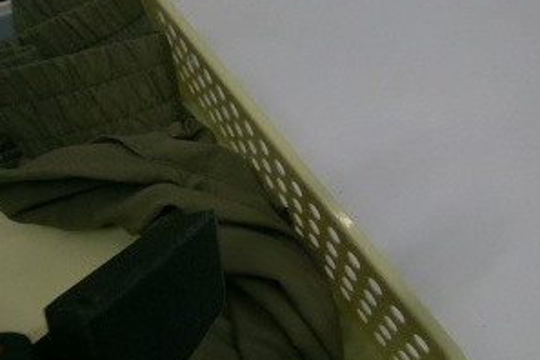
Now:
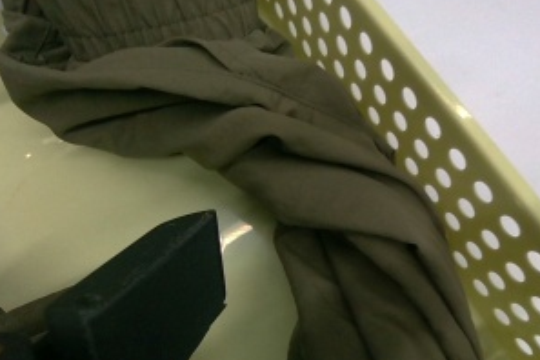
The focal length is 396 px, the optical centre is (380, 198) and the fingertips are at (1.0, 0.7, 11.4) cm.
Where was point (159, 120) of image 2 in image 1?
[92, 199]
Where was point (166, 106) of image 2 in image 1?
[97, 188]
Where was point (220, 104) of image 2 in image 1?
[136, 184]
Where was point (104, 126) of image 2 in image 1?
[49, 207]
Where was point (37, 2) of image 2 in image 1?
out of view
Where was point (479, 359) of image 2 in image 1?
out of view
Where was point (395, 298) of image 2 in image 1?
[271, 326]
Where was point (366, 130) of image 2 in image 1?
[262, 194]
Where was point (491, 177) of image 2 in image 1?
[356, 249]
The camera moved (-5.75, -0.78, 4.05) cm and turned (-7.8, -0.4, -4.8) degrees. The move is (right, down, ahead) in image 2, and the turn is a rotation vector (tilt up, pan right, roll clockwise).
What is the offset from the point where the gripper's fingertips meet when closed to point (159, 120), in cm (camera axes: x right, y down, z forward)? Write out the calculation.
Same point in image 1: (92, 199)
Lens distortion: small
Without the rotation = (92, 199) rotated by (7.8, 0.4, 4.8) degrees = (96, 121)
Shift in x = 96 − 159 = -63 px
Pixels from centre = 96 − 380 = -284 px
Depth = (focal length × move right − pixels from centre × move ahead) ÷ shift = (396 × (-5.75) − (-284) × 4.05) ÷ (-63) = (-2277 − (-1150.2)) ÷ (-63) = -1126.8 ÷ (-63) = 17.9 cm
Right of the camera = (x − centre x) × depth ÷ focal length = (159 − 380) × 17.9 ÷ 396 = -10.0 cm
Down from the camera = (y − centre y) × depth ÷ focal length = (120 − 198) × 17.9 ÷ 396 = -3.5 cm
From the fingertips = (right, down, depth) − fingertips = (-10.0, -3.5, 17.9) − (1.0, 0.7, 11.4) = (-11.0, -4.2, 6.5) cm
Would the fingertips close on that exact spot? no
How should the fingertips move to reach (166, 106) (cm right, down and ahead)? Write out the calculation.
Same point in image 1: (97, 188)
Lens distortion: small
Without the rotation = (97, 188) rotated by (7.8, 0.4, 4.8) degrees = (101, 110)
Shift in x = 101 − 166 = -65 px
Pixels from centre = 101 − 380 = -279 px
Depth = (focal length × move right − pixels from centre × move ahead) ÷ shift = (396 × (-5.75) − (-279) × 4.05) ÷ (-65) = (-2277 − (-1129.95)) ÷ (-65) = -1147.05 ÷ (-65) = 17.6 cm
Right of the camera = (x − centre x) × depth ÷ focal length = (166 − 380) × 17.6 ÷ 396 = -9.5 cm
Down from the camera = (y − centre y) × depth ÷ focal length = (106 − 198) × 17.6 ÷ 396 = -4.1 cm
From the fingertips = (right, down, depth) − fingertips = (-9.5, -4.1, 17.6) − (1.0, 0.7, 11.4) = (-10.5, -4.8, 6.2) cm
Would the fingertips close on that exact spot? no
